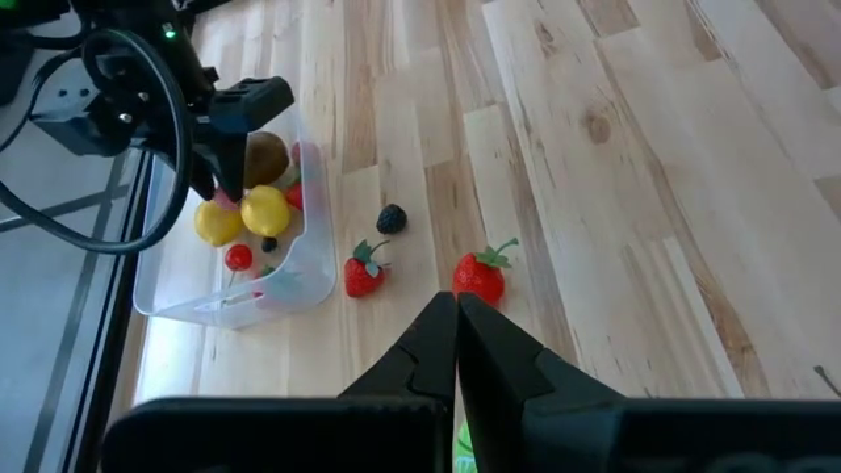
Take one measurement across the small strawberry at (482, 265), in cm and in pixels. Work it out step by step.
Physical size ~ 2.8 cm
Opposite edges: (461, 259), (500, 270)
Size in the image = sqrt((500 - 461)**2 + (270 - 259)**2) = 41 px
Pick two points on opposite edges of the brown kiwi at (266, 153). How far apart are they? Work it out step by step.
Physical size ~ 4.9 cm
Opposite edges: (265, 184), (268, 133)
Size in the image = sqrt((268 - 265)**2 + (184 - 133)**2) = 51 px
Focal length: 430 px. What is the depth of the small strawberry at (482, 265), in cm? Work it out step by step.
Depth = focal length * physical size / size in the image = 430 * 2.8 / 41 = 29.4 cm
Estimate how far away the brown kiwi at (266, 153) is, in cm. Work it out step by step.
Depth = focal length * physical size / size in the image = 430 * 4.9 / 51 = 41.3 cm
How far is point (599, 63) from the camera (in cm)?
38.1
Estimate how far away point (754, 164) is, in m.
0.303
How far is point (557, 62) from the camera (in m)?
0.396
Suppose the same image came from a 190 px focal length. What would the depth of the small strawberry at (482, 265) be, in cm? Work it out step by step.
Depth = focal length * physical size / size in the image = 190 * 2.8 / 41 = 13.0 cm
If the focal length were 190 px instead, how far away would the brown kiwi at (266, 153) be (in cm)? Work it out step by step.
Depth = focal length * physical size / size in the image = 190 * 4.9 / 51 = 18.3 cm
